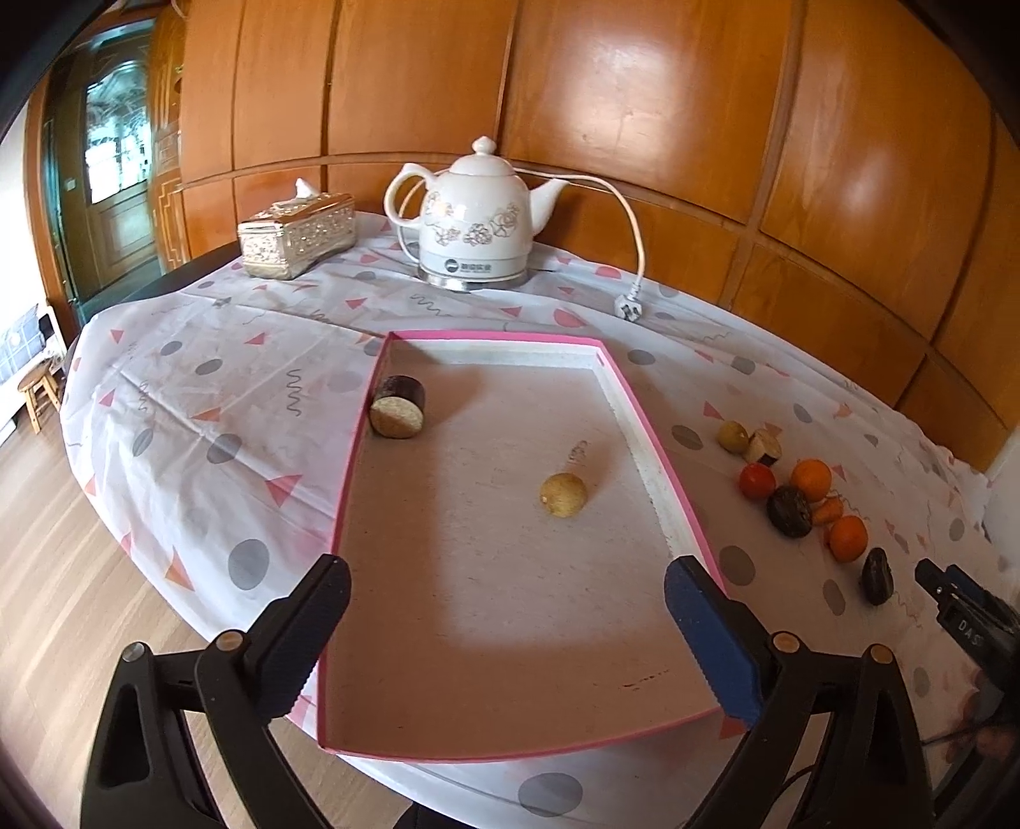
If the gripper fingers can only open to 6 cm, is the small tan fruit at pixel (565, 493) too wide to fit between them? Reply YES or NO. NO
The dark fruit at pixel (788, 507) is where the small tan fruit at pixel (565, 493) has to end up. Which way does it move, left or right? right
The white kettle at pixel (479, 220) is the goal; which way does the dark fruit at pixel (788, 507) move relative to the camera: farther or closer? farther
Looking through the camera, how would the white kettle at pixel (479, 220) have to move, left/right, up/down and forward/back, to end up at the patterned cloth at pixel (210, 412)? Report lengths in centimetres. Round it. left: 21, down: 23 and back: 14
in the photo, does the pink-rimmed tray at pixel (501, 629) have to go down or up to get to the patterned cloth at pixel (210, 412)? up
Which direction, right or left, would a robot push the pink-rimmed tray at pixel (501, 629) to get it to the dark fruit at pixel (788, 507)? right
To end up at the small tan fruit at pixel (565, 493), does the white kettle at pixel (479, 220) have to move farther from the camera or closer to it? closer
